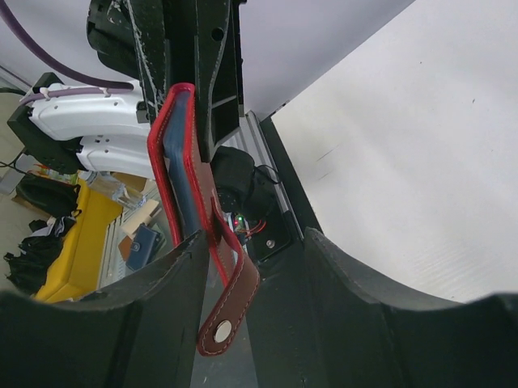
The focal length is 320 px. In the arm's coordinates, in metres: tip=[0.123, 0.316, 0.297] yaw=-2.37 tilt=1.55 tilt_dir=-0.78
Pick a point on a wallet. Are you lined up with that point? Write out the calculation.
Wallet: at (186, 185)
Spot straight below the gripper: (422, 347)
Offset right in the picture ≈ -0.004 m
Offset up in the picture ≈ 0.006 m
Picture right, in the arm's axes = (cos(yaw), sin(yaw)) = (cos(-2.37), sin(-2.37)) = (-0.717, -0.697)
Picture up, in the arm's axes = (-sin(yaw), cos(yaw)) = (0.697, -0.717)
Move = offset right × picture right + offset up × picture up = -0.004 × (-0.717, -0.697) + 0.006 × (0.697, -0.717) = (0.007, -0.002) m
Target = tip + move = (0.123, 0.316) + (0.007, -0.002) = (0.130, 0.314) m
Distance to move = √(0.007² + (-0.002)²) = 0.007 m
Lined up (within 0.02 m)? 0.007 < 0.02, so yes
